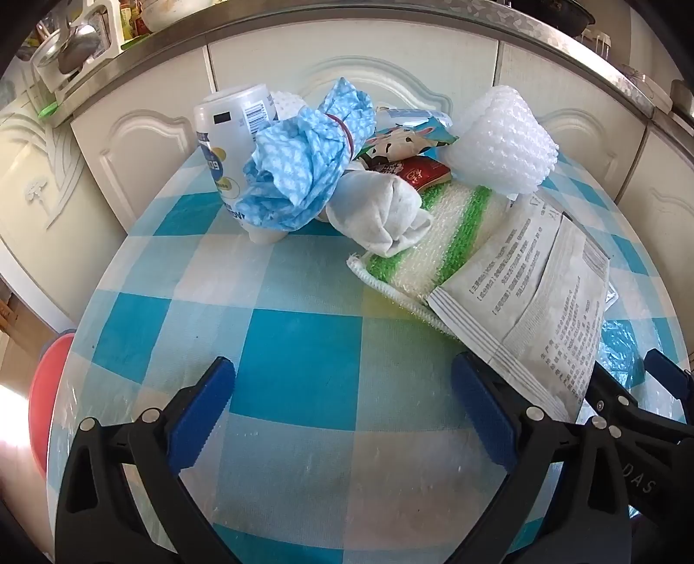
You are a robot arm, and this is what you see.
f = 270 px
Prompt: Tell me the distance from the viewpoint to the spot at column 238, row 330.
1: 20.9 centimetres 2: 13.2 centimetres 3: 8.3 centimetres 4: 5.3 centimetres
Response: 2

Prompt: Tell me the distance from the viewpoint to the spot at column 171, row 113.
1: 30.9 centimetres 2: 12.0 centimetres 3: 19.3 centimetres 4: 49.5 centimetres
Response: 1

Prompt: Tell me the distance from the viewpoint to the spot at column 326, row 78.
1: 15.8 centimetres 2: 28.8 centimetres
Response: 2

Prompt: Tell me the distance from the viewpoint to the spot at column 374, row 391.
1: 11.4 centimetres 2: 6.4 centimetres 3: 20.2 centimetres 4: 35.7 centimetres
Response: 1

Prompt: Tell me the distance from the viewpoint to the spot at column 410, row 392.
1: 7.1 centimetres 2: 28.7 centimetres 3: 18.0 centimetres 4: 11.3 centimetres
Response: 4

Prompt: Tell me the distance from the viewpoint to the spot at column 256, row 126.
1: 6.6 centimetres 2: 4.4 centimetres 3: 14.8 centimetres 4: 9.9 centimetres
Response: 4

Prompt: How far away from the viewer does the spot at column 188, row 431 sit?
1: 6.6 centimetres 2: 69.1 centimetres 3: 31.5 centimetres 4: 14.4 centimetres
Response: 1

